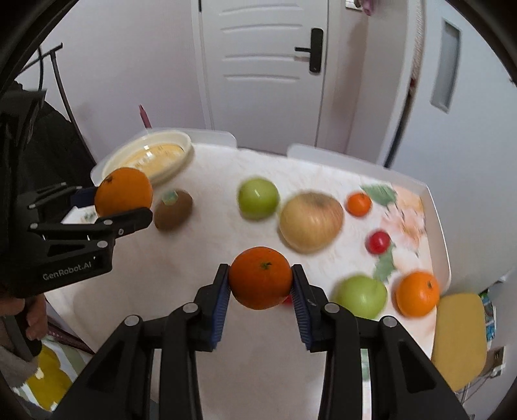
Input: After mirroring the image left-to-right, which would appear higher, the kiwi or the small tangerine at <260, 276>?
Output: the kiwi
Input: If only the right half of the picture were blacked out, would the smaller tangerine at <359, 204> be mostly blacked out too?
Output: yes
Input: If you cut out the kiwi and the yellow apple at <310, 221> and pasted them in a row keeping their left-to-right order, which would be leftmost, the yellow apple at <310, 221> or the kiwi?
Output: the kiwi
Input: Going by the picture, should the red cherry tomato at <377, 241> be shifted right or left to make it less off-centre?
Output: left
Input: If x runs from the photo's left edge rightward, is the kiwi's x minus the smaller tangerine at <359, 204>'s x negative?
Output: yes
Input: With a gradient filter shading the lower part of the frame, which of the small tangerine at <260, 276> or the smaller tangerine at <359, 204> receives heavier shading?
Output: the small tangerine
